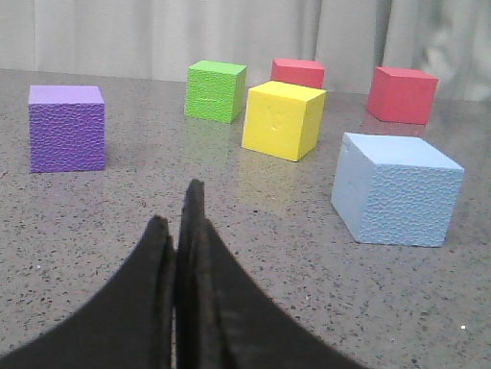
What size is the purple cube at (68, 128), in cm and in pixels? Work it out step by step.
Physical span ≈ 5.8 cm
Opposite edges: (30, 128), (104, 128)
Span in the image = 104 - 30 = 74 px
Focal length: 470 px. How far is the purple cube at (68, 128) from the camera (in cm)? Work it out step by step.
Depth = focal length * physical span / span in the image = 470 * 5.8 / 74 = 36.8 cm
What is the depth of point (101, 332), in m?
0.067
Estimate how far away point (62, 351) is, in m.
0.061
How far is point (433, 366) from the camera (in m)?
0.223
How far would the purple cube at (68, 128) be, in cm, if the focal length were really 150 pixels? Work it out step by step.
Depth = focal length * physical span / span in the image = 150 * 5.8 / 74 = 11.8 cm
